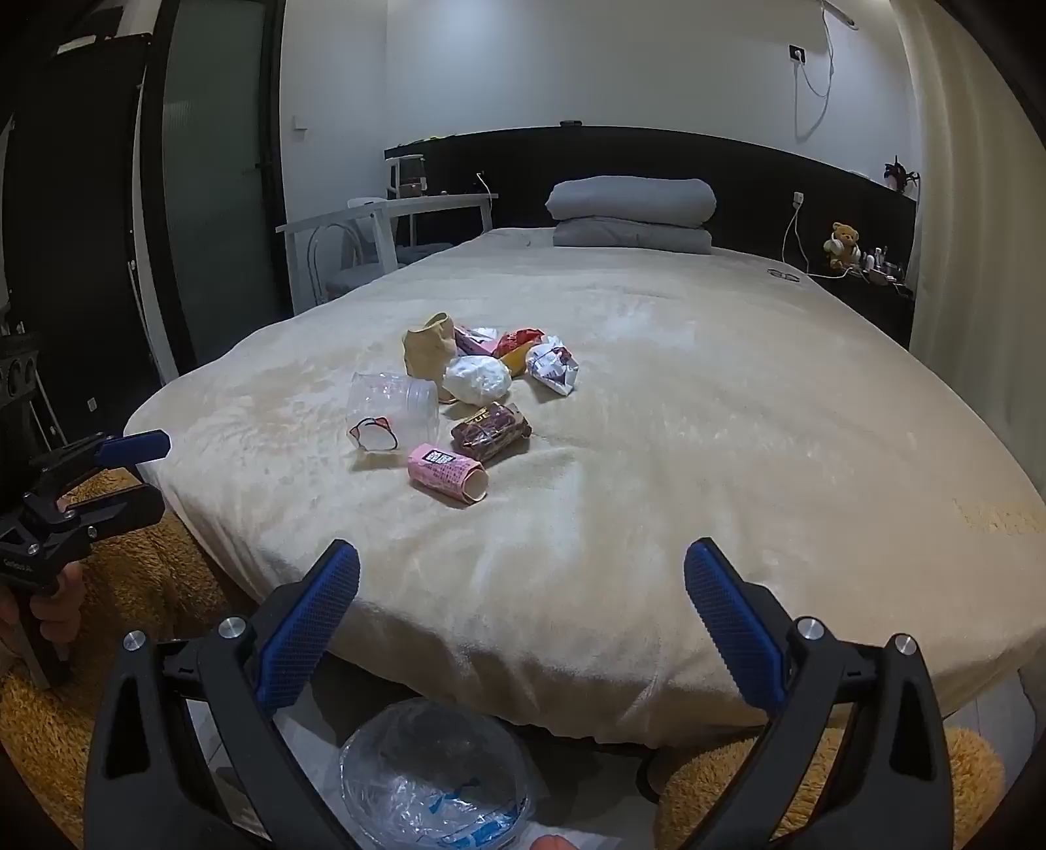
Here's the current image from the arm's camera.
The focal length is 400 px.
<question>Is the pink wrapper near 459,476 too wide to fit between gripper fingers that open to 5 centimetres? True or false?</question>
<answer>false</answer>
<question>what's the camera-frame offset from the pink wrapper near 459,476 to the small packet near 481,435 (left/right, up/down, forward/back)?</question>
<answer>right by 1.4 centimetres, up by 3.0 centimetres, forward by 3.0 centimetres</answer>
